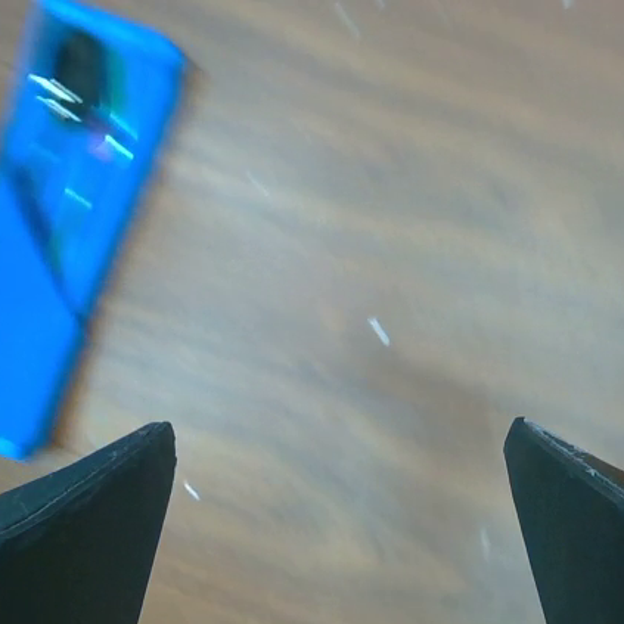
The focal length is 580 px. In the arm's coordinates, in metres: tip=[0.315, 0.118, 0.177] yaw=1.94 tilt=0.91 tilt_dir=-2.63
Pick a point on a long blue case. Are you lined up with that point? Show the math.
Long blue case: at (101, 80)
Going straight down, the gripper lands at: (395, 404)
Error right in the picture ≈ -0.155 m
Error up in the picture ≈ 0.173 m
Picture right, in the arm's axes = (cos(yaw), sin(yaw)) = (cos(1.94), sin(1.94)) = (-0.361, 0.933)
Picture up, in the arm's axes = (-sin(yaw), cos(yaw)) = (-0.933, -0.361)
Move = error right × picture right + error up × picture up = -0.155 × (-0.361, 0.933) + 0.173 × (-0.933, -0.361) = (-0.105, -0.207) m
Target = tip + move = (0.315, 0.118) + (-0.105, -0.207) = (0.210, -0.089) m
Distance to move = √((-0.105)² + (-0.207)²) = 0.232 m
Lined up (within 0.02 m)? 0.232 ≥ 0.02, so no
